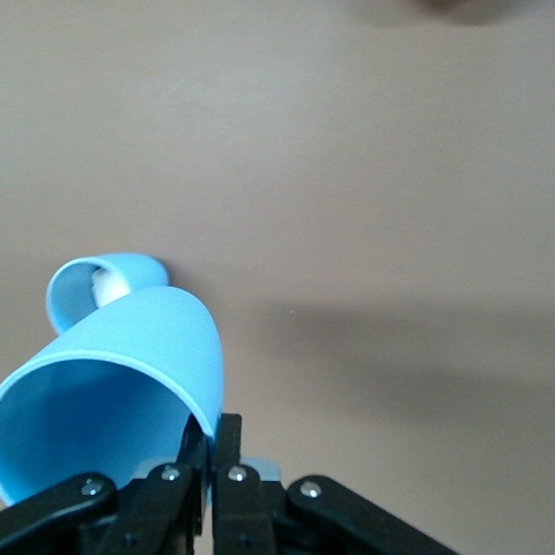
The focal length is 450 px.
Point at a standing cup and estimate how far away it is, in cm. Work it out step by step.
Location: (88, 288)
Edges: (47, 305), (152, 258)
Apparent size = √((152 − 47)² + (305 − 258)²) = 115 px
Actual size ≈ 10.5 cm
Depth = focal length × actual size ÷ apparent size = 450 × 10.5 ÷ 115 = 41.1 cm
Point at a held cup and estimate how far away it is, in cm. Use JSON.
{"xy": [112, 392], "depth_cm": 21.9}
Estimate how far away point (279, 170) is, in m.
0.413
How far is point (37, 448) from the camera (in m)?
0.166
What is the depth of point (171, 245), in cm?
44.8
